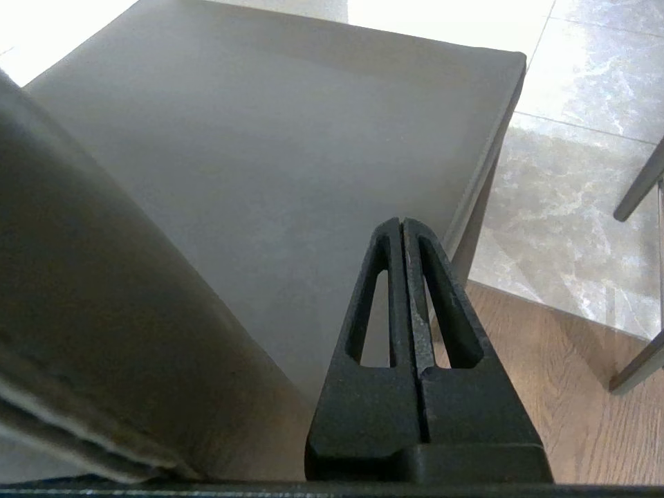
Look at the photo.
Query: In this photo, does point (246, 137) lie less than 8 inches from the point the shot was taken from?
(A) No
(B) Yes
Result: A
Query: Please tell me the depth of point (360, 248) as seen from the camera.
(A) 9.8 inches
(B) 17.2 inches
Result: A
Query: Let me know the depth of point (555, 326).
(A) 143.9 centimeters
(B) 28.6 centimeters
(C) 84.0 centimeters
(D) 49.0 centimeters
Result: C
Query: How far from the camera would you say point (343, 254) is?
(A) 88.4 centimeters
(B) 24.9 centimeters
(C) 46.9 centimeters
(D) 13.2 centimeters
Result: B
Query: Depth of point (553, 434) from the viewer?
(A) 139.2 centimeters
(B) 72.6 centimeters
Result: B
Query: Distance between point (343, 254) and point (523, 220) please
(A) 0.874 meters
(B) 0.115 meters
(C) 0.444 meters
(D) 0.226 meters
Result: A
